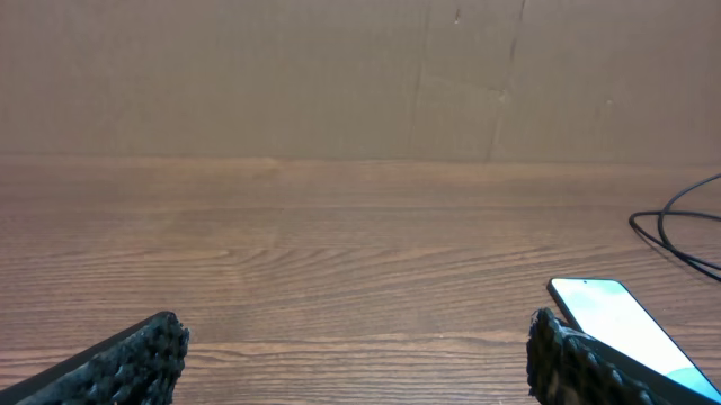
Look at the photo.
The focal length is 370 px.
Input: distance camera the surface at (296, 69)
Answer in a sentence.
Output: The surface at (296, 69) sits 55.5 centimeters from the camera.
Input: depth check: the surface at (294, 24) beyond the surface at (701, 277)?
Output: Yes.
Input: Tell me the distance between the camera and the surface at (78, 74). Answer in a sentence.
Output: The camera is separated from the surface at (78, 74) by 53.0 centimeters.
Input: I'd like the distance from the camera to the surface at (577, 163). Answer in a sentence.
Output: From the lens, the surface at (577, 163) is about 66.7 centimeters away.
Input: What's the distance from my viewpoint to the surface at (622, 368)? Answer in a sentence.
Output: Relative to the camera, the surface at (622, 368) sits at a depth of 6.6 centimeters.
Input: How far away from the viewer does the surface at (221, 374) sit? Answer in a sentence.
Output: The depth at the surface at (221, 374) is 26.9 centimeters.
Input: Quick check: how far is the surface at (296, 69) from the surface at (294, 24)? Answer in a sentence.
Output: The straight-line distance between the surface at (296, 69) and the surface at (294, 24) is 6.2 centimeters.
